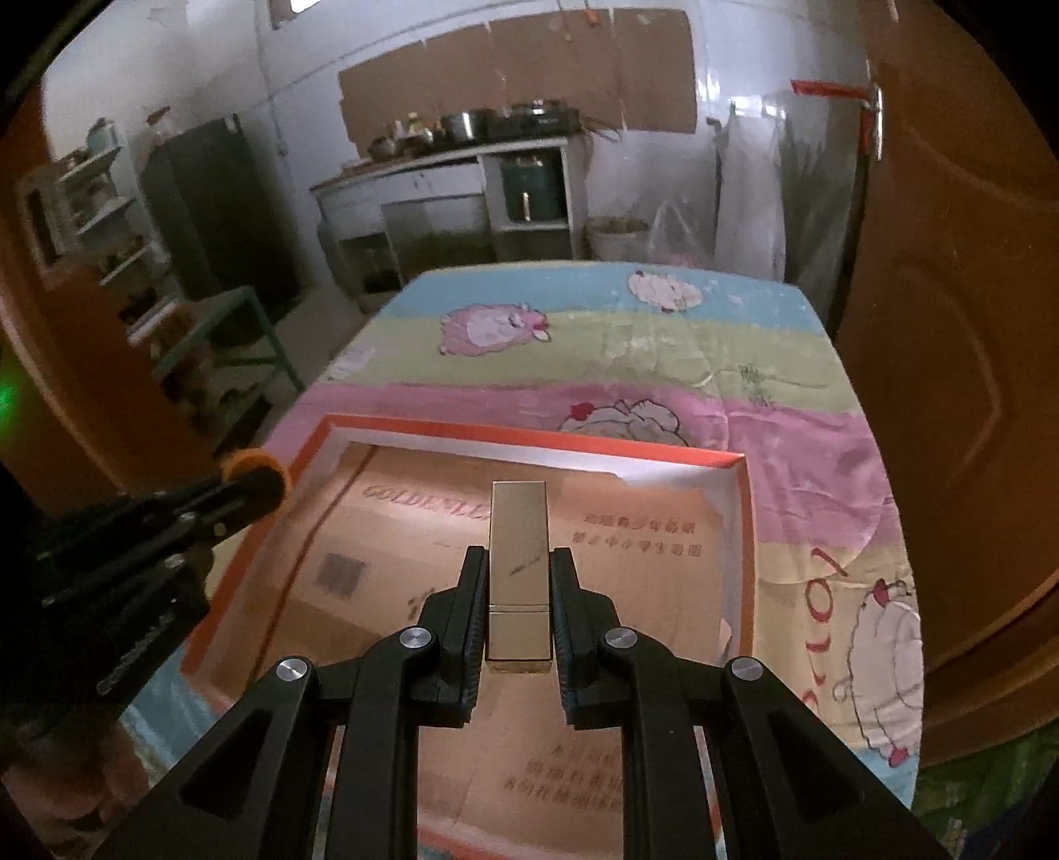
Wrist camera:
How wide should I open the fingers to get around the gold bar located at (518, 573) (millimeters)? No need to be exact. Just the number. 17
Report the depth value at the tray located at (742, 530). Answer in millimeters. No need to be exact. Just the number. 193
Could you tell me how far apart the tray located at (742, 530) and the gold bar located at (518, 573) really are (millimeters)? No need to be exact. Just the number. 144
